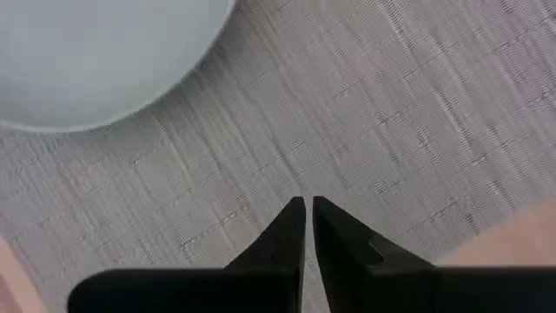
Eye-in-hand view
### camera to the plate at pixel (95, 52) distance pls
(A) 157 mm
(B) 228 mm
A

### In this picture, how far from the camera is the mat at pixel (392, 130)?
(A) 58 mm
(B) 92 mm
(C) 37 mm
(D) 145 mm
D

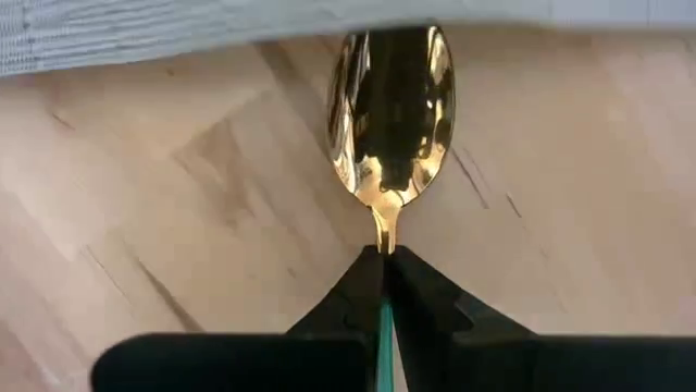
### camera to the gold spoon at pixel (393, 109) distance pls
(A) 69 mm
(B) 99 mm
B

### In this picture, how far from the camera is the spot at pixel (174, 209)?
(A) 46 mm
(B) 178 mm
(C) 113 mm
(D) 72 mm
C

